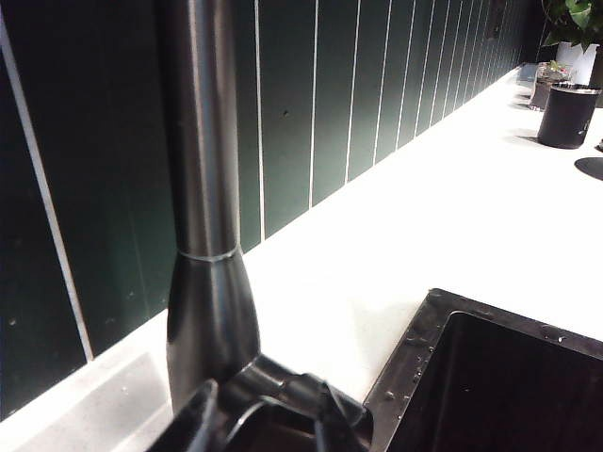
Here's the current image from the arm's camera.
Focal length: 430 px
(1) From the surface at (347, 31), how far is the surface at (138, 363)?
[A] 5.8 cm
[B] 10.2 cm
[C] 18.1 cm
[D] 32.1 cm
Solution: D
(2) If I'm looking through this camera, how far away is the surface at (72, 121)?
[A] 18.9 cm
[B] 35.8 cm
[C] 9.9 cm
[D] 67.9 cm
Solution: A
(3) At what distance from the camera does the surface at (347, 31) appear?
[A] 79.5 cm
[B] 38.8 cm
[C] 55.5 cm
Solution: B
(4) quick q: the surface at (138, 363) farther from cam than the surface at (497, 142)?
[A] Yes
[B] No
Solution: B
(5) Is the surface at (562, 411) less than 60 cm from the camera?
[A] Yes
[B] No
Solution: A
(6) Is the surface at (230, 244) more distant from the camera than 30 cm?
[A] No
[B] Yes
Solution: A
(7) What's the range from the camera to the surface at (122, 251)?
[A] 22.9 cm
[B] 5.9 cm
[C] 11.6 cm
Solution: A
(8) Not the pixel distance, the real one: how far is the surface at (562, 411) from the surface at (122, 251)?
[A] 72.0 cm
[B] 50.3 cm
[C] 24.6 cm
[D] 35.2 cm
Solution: D
